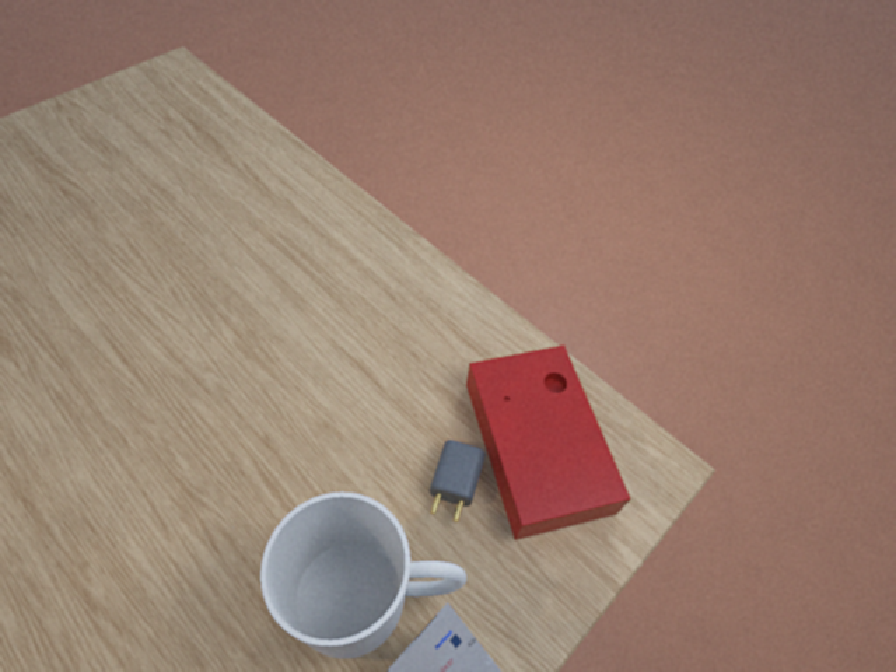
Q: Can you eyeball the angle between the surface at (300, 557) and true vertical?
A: 2°
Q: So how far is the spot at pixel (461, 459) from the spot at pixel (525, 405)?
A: 72 millimeters
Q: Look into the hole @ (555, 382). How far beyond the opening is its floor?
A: 12 millimeters
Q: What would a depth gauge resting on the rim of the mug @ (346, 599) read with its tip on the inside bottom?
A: 97 millimeters
